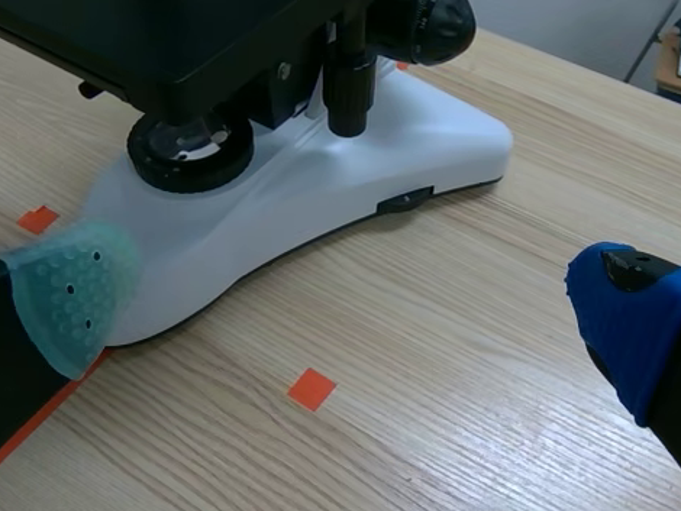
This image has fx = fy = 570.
* **the spot at (380, 468) distance from viewpoint:** 292 millimetres
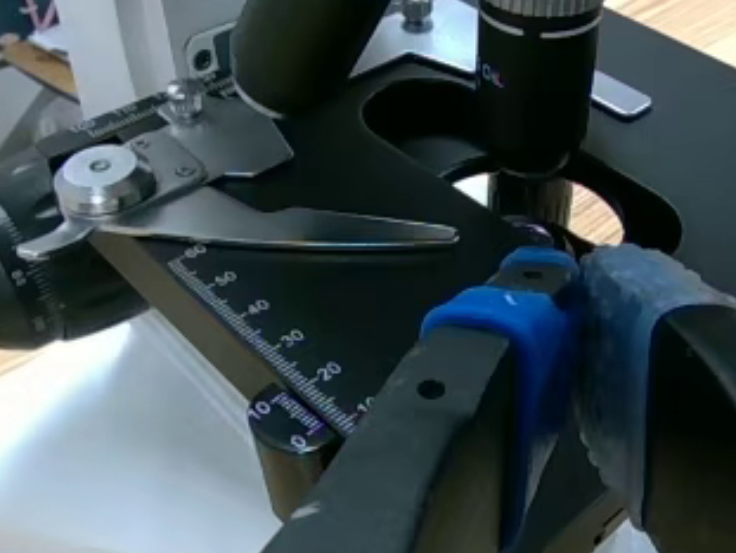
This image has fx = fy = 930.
* **the spot at (486, 275) distance from viewpoint:** 166 millimetres
